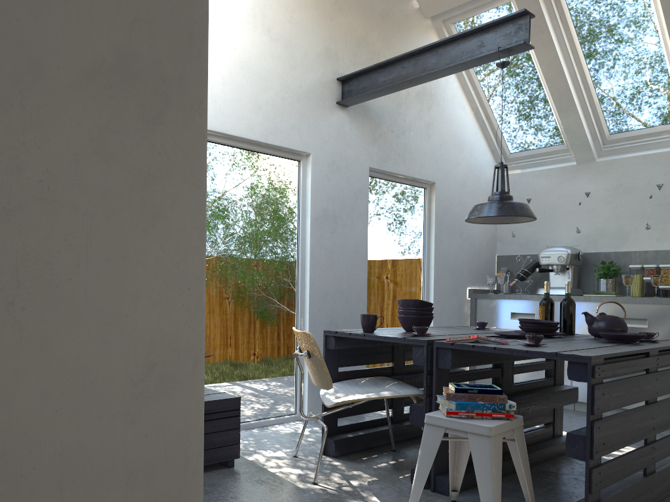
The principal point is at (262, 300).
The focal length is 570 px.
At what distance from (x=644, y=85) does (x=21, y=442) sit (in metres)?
5.71

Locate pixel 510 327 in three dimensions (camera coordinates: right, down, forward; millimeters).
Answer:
(2423, 270, 5648)

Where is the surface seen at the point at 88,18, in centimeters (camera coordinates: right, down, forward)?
(-47, -76, 154)

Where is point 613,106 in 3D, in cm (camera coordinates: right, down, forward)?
(321, -177, 524)

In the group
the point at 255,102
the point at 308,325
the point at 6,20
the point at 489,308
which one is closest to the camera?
the point at 6,20

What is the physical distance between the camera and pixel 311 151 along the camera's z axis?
4.53 m

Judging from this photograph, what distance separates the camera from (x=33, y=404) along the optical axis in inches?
58.0

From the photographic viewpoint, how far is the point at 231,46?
4021mm

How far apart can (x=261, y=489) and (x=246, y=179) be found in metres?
2.27

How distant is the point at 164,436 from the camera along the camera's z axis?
1716mm

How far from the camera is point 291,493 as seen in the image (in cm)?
292

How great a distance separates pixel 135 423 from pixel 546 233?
549 centimetres

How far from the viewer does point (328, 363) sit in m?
3.63

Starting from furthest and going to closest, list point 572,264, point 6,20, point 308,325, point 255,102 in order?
point 572,264 → point 308,325 → point 255,102 → point 6,20

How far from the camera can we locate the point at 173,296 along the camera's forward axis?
1.73 metres

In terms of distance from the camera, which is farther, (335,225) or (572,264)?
(572,264)

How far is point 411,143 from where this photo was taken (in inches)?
210

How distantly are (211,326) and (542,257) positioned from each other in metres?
3.46

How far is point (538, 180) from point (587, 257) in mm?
958

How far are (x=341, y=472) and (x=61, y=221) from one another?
2350mm

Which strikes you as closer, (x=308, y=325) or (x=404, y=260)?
(x=308, y=325)

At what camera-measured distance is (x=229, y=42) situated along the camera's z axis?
4.01 m
